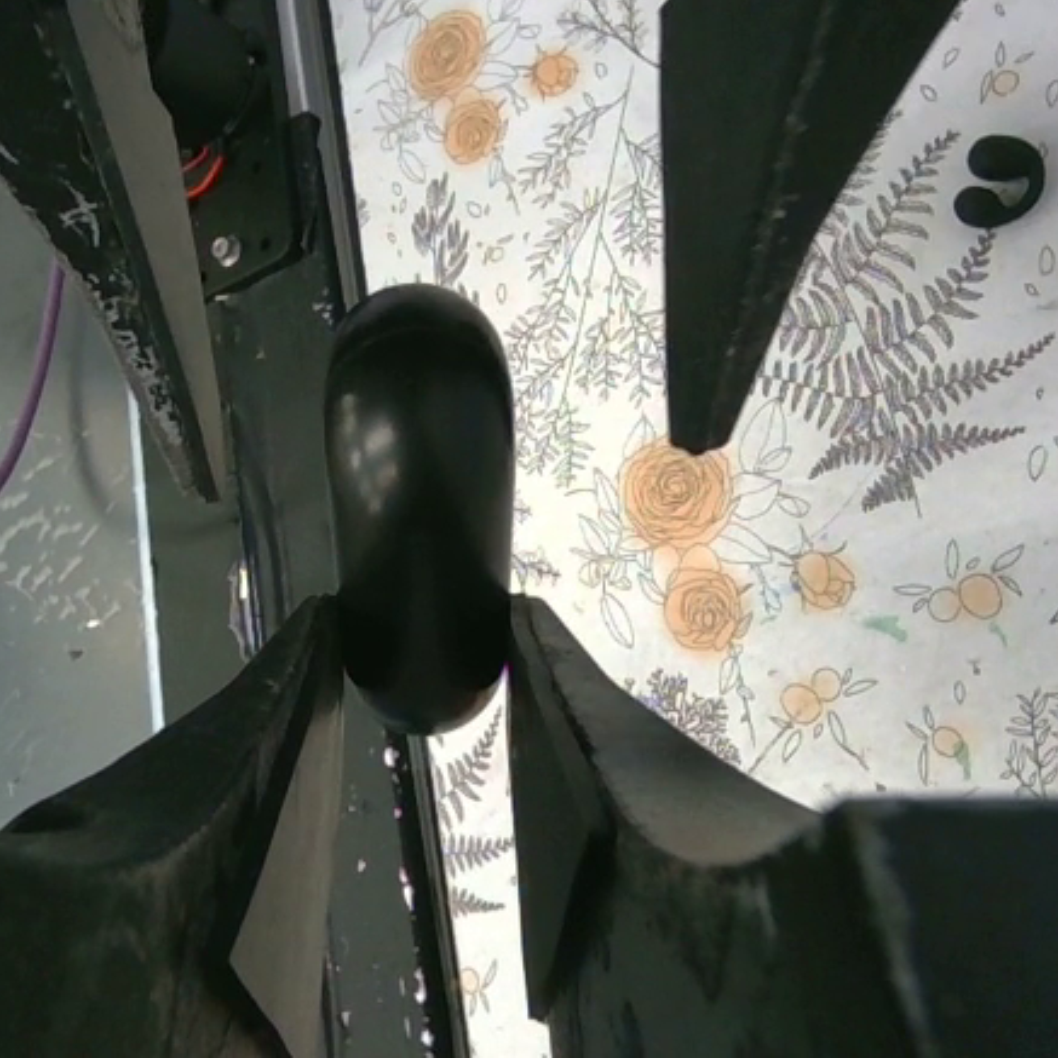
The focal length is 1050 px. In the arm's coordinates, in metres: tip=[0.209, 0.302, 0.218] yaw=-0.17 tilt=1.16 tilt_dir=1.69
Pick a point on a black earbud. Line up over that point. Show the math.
Black earbud: pixel (1001, 156)
Spot straight below the gripper: (809, 660)
Offset right in the picture ≈ 0.069 m
Offset up in the picture ≈ 0.144 m
Picture right, in the arm's axes = (cos(yaw), sin(yaw)) = (cos(-0.17), sin(-0.17)) = (0.986, -0.169)
Picture up, in the arm's axes = (-sin(yaw), cos(yaw)) = (0.169, 0.986)
Move = offset right * picture right + offset up * picture up = 0.069 * (0.986, -0.169) + 0.144 * (0.169, 0.986) = (0.092, 0.130) m
Target = tip + move = (0.209, 0.302) + (0.092, 0.130) = (0.301, 0.432) m
Length of the move = sqrt(0.092^2 + 0.130^2) = 0.159 m
Lined up to begin with (within 0.02 m)? 0.159 >= 0.02, so no
